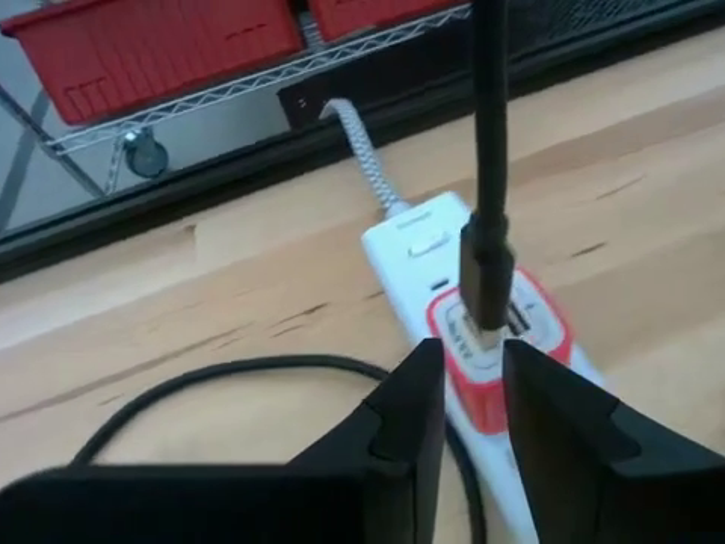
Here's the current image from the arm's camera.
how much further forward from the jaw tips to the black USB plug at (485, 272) about 0.7 centimetres
